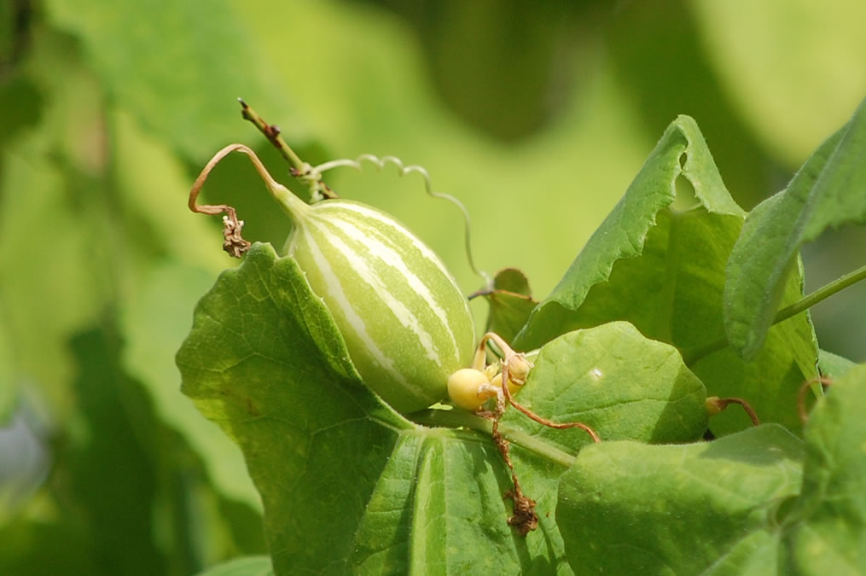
[INFO] approx. length of the gourd-like fruit located at column 370, row 289: 5.3cm
[INFO] camera depth of the green vine stem located at column 486, row 429: 26.5cm
